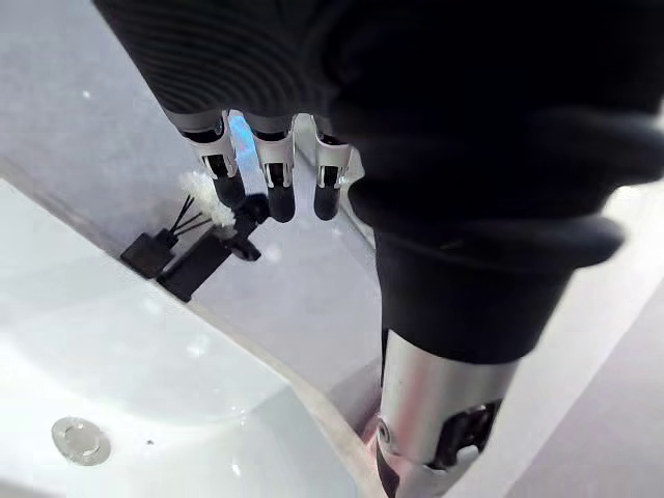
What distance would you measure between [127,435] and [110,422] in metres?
0.019

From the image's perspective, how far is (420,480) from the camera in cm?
9.8

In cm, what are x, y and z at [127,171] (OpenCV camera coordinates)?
(-26.0, -10.5, 38.3)

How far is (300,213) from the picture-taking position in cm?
51.3

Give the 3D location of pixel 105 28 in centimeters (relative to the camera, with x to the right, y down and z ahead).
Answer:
(-25.5, -24.9, 33.8)

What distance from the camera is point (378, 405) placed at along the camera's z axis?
697mm

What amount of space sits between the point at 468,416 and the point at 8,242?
0.346m

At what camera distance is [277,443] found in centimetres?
37.4

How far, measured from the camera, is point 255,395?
1.322 ft

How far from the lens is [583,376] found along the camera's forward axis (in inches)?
36.81

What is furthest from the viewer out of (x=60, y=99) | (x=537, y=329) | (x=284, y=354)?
(x=284, y=354)

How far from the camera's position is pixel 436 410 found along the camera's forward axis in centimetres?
7.8

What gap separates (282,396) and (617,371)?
1007mm

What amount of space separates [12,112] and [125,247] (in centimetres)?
17.2

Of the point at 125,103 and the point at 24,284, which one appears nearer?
the point at 24,284

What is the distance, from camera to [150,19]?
61 mm

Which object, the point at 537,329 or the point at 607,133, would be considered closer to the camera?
the point at 607,133

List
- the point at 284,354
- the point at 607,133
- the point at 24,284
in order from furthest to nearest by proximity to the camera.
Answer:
1. the point at 284,354
2. the point at 24,284
3. the point at 607,133

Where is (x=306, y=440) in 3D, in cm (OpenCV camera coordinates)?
(-3.9, 21.7, 37.1)

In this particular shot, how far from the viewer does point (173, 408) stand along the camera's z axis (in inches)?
13.55

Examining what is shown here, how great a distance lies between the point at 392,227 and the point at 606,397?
1.210 metres

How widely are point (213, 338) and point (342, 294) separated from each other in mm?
268
